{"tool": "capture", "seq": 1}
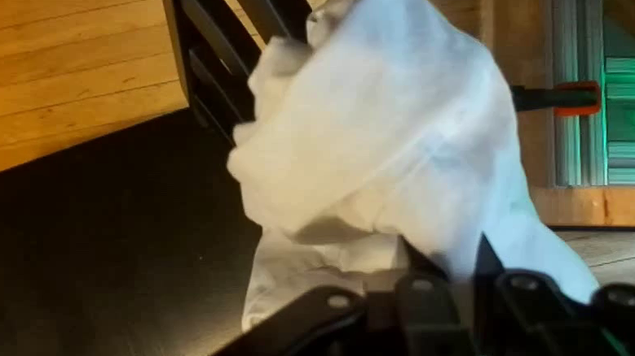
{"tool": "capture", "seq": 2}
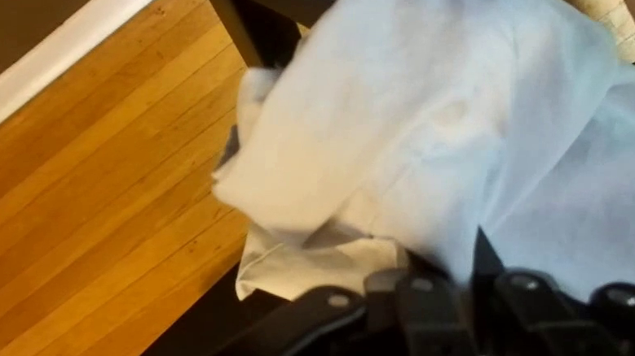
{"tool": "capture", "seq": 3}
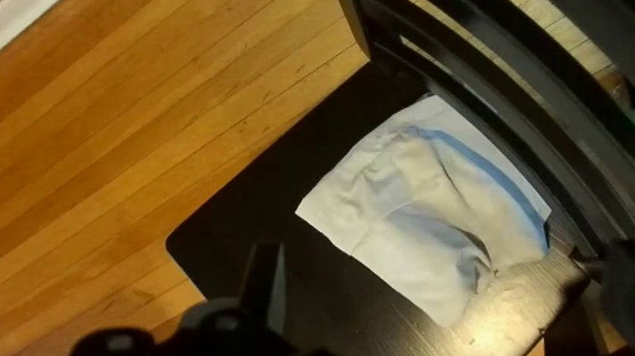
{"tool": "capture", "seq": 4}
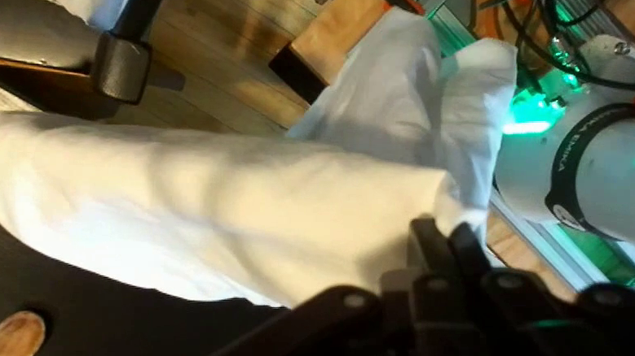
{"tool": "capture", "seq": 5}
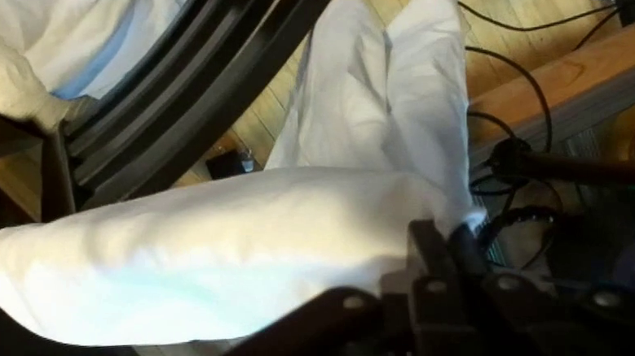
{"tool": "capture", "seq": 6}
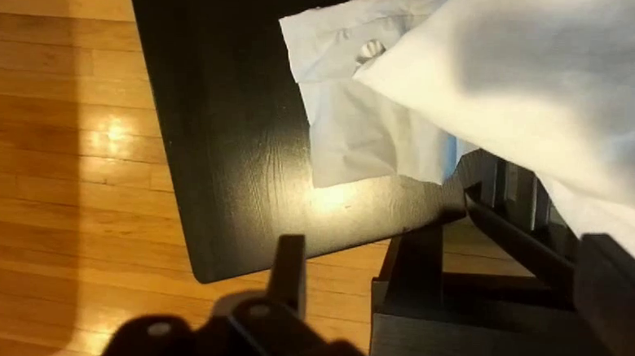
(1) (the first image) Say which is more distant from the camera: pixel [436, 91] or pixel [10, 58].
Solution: pixel [10, 58]
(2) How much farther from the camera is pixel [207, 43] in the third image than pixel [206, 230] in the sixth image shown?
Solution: 19.7 in
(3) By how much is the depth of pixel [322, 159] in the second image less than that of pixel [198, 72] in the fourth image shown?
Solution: 49.0 in
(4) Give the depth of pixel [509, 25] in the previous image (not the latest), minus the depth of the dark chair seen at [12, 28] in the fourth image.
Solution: 28.2 in
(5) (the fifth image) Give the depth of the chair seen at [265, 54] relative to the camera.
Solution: 16.8 in
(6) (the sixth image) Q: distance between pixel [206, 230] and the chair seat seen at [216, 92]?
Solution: 8.2 in
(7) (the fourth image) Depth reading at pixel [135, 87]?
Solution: 13.7 in
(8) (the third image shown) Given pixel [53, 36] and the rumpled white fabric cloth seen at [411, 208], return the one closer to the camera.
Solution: the rumpled white fabric cloth seen at [411, 208]
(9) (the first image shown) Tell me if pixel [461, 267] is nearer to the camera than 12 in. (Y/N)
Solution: Y
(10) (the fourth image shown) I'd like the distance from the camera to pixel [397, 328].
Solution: 4.8 in
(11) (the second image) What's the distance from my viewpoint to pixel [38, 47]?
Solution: 56.3 in
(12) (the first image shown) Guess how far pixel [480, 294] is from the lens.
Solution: 5.4 in
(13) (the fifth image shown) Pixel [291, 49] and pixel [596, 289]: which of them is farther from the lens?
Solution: pixel [291, 49]
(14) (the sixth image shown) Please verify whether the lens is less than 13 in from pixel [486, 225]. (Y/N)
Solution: N
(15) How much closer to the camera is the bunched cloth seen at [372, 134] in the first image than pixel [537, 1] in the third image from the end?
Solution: 19.1 in
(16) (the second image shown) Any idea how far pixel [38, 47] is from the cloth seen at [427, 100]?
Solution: 58.4 in
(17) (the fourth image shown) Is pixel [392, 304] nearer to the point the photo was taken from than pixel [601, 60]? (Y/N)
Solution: Y
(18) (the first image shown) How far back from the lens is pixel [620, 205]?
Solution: 21.0 in
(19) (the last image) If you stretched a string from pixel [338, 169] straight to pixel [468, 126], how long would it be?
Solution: 19.8 in
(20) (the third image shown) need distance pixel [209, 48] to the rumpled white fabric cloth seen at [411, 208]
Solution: 32.5 in
